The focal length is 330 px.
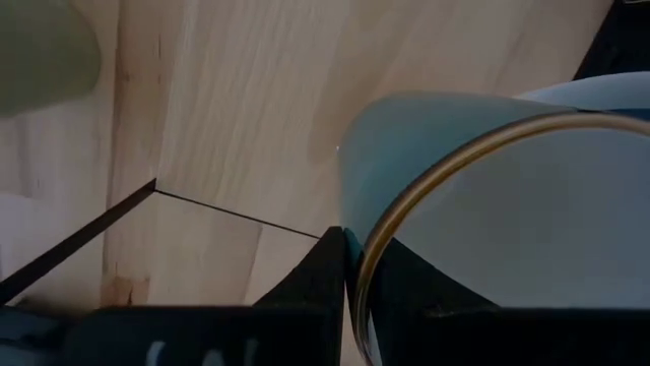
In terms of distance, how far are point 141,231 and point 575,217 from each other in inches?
12.59

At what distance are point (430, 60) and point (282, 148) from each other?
0.386 feet

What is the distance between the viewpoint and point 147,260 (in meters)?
0.313

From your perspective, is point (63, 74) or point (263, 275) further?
point (263, 275)

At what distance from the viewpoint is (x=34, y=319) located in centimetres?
31.3

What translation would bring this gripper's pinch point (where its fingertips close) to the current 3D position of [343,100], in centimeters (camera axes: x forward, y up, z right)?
(11.4, 7.8, 0.1)

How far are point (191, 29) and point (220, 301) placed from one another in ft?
0.839

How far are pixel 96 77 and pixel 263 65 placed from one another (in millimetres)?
138

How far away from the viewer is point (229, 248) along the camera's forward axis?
30.8 cm

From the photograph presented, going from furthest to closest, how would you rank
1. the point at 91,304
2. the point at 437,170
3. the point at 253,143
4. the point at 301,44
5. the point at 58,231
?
the point at 91,304 > the point at 58,231 > the point at 253,143 > the point at 301,44 > the point at 437,170

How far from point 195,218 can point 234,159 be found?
0.088 meters

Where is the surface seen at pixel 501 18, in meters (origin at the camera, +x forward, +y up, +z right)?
(0.214, 0.110, 0.114)

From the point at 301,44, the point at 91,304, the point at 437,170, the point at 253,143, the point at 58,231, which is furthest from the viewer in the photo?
the point at 91,304

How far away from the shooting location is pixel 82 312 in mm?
333

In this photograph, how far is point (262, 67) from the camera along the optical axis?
217mm

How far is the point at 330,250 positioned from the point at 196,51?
0.186 meters

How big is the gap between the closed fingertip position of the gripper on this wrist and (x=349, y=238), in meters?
0.012

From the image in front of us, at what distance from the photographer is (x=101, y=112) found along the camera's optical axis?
260 mm

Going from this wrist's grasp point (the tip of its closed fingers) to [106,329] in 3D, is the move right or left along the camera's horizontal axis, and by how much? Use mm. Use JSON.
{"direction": "left", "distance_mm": 33}

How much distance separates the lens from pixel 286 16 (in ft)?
0.671

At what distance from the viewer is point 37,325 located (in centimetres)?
31.4

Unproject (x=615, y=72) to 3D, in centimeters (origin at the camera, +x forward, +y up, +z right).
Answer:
(23.5, 8.2, 20.8)

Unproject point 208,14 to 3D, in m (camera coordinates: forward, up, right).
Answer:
(0.205, 0.108, -0.075)

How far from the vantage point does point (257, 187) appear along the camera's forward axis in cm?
25.1

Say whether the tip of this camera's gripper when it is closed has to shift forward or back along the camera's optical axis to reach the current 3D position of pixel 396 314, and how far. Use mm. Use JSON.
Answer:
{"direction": "back", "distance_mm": 41}

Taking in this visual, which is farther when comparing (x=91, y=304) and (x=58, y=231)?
(x=91, y=304)

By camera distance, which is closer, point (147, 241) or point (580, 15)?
point (580, 15)
